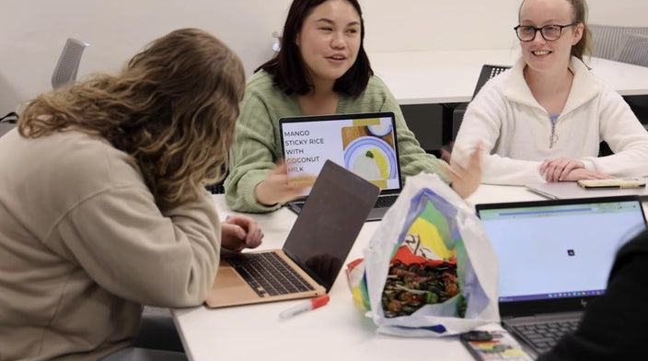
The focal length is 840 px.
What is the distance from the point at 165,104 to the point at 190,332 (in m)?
0.41

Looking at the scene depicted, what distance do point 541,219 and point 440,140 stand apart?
11.0 ft

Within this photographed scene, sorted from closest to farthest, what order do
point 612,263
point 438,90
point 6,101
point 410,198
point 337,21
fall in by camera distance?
1. point 612,263
2. point 410,198
3. point 337,21
4. point 438,90
5. point 6,101

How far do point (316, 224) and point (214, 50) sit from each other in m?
0.43

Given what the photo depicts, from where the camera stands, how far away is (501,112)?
2604 mm

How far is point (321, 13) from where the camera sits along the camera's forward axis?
240 centimetres

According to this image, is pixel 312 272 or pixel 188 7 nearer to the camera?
pixel 312 272

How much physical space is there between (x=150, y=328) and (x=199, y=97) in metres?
0.60

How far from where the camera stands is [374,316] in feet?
4.56

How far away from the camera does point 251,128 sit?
233 centimetres

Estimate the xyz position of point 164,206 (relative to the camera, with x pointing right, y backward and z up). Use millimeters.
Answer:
(-301, -1589, -49)

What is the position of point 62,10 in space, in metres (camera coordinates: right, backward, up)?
(-1.57, -5.05, 1.02)

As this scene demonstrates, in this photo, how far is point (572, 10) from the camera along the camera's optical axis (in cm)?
255

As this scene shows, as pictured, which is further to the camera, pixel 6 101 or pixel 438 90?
pixel 6 101

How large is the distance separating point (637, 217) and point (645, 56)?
353cm

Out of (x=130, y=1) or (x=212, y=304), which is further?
(x=130, y=1)

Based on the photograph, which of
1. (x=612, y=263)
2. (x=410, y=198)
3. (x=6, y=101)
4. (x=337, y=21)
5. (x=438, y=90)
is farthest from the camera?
(x=6, y=101)

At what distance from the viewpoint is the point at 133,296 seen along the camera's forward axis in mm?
1495

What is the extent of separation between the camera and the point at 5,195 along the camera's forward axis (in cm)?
147

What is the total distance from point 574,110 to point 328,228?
1.19 meters

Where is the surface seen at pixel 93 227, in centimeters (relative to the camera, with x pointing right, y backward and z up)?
(-39, -142, -8)

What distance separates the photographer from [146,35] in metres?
5.20

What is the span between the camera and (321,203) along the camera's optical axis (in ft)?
5.74
